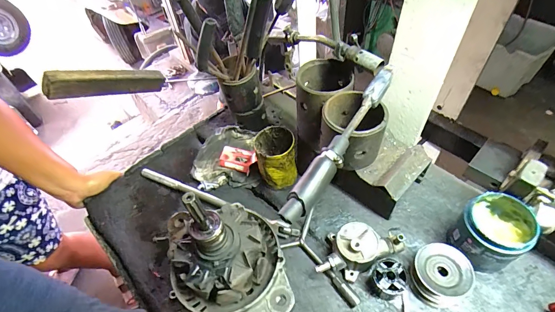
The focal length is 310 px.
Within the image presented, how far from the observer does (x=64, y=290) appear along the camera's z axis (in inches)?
14.02

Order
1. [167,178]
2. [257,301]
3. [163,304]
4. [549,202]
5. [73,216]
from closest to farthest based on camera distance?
1. [257,301]
2. [549,202]
3. [163,304]
4. [167,178]
5. [73,216]

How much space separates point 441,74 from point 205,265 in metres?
0.612

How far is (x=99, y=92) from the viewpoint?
1.241 feet

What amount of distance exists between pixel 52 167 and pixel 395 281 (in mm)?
651

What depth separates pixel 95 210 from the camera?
0.624 metres

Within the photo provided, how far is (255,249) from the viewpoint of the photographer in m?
0.348

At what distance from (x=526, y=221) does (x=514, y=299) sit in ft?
0.397

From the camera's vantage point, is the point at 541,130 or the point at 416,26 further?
the point at 541,130

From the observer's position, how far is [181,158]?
696 mm

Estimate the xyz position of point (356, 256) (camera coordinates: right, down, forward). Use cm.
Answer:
(12.1, 15.5, 47.1)

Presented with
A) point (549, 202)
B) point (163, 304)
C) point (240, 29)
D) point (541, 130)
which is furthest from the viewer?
point (541, 130)

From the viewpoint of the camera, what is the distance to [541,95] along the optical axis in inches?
73.02

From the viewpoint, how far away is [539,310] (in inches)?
17.77

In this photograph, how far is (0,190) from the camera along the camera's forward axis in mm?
826

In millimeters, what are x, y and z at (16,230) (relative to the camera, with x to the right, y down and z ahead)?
(-732, 209, 856)

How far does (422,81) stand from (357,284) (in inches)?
18.26

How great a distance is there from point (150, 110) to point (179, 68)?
452 millimetres

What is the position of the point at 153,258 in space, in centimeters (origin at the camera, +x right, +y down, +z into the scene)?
(-22.9, 18.8, 56.1)

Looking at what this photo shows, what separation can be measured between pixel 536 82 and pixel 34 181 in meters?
2.451

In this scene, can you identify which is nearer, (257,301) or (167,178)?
(257,301)

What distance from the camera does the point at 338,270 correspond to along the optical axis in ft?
1.621

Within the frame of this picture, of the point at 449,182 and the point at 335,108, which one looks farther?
the point at 449,182
